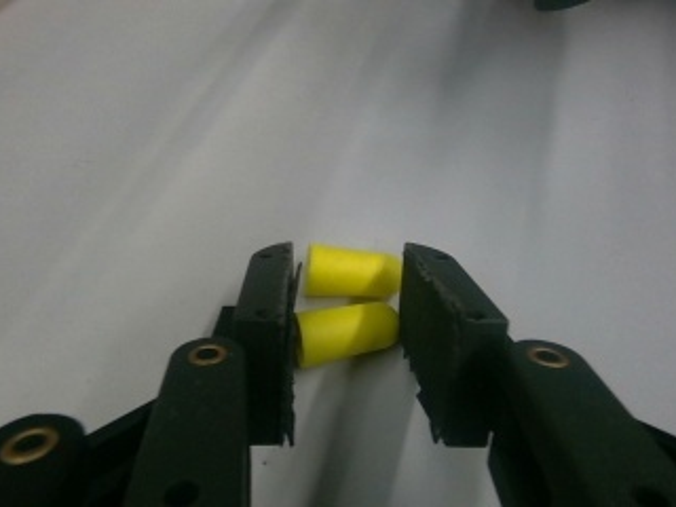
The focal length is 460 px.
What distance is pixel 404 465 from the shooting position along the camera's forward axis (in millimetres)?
96

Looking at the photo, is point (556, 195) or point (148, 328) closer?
point (148, 328)

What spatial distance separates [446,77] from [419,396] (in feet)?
0.384

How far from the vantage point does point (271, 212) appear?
127 mm

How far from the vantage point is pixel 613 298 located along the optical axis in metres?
0.123

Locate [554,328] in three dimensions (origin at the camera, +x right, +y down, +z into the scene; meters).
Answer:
(0.053, 0.019, 0.116)

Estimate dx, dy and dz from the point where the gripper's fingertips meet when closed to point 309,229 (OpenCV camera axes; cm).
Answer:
(-1.1, -1.3, 1.3)

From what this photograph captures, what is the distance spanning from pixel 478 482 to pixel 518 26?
0.171 metres

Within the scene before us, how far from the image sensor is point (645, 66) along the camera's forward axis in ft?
0.587

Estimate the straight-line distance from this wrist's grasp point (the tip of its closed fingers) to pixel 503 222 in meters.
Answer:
0.051

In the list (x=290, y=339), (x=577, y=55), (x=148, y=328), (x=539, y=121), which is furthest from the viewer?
(x=577, y=55)

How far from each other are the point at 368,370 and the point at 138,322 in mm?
56

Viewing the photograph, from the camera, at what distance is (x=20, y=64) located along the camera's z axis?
0.499 feet

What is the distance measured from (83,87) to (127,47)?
2.5cm

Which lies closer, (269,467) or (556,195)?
(269,467)

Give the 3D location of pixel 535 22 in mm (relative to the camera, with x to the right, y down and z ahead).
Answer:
(80, -94, 190)

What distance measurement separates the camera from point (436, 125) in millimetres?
152

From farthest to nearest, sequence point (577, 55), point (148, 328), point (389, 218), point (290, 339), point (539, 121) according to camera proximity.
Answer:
point (577, 55) > point (539, 121) > point (389, 218) > point (148, 328) > point (290, 339)

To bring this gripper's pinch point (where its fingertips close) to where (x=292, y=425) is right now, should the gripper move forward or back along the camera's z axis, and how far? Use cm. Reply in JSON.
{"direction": "back", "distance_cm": 1.7}

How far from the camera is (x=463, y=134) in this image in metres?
0.151

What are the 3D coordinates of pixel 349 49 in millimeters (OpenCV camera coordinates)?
(4, -76, 171)

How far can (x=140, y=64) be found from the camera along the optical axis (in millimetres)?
157

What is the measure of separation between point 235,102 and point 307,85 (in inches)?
1.01

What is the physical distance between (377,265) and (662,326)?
0.076 meters

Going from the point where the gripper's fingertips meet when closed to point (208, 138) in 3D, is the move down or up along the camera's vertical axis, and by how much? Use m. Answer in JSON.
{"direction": "up", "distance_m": 0.043}

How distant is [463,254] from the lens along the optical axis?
0.126 m
